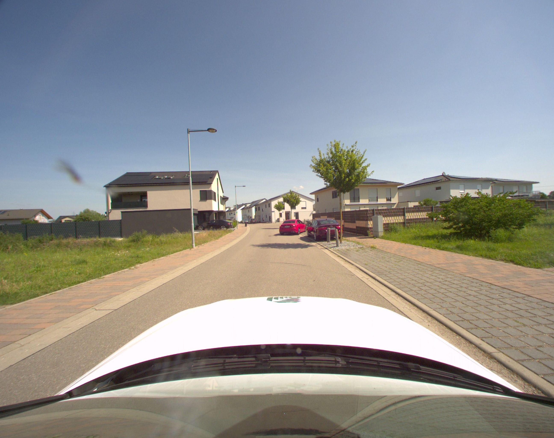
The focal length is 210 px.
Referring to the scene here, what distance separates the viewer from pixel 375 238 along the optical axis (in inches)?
493

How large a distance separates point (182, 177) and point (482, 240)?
3231 cm

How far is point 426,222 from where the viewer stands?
46.4ft

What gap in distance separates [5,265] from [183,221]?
1912cm

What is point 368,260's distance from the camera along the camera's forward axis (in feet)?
22.7

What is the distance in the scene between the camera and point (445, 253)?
7.10 m

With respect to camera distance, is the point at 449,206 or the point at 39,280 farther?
the point at 449,206

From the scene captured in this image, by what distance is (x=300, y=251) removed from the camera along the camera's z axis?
9656 millimetres

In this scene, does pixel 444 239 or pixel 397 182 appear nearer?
pixel 444 239

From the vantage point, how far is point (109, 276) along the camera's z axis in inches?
228

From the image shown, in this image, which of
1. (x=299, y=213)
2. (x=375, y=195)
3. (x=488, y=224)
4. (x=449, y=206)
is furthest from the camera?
(x=299, y=213)

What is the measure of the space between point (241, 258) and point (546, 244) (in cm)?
1103

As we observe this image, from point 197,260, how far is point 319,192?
107 feet

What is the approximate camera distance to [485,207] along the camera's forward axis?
9.82 metres

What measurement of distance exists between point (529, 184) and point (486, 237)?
5097 cm

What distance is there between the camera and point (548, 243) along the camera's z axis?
751cm

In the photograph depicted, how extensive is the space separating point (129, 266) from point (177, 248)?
409 cm

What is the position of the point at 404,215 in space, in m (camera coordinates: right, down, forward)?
(8.70, -0.15, 14.63)

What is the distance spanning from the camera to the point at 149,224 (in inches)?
998

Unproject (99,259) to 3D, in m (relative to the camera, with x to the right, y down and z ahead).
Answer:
(-7.09, 1.59, 8.12)

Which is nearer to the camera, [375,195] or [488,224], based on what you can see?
[488,224]

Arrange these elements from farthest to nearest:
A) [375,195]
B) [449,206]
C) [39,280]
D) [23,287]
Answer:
[375,195], [449,206], [39,280], [23,287]

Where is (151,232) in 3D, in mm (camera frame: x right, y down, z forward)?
(-15752, 1724, 25322)
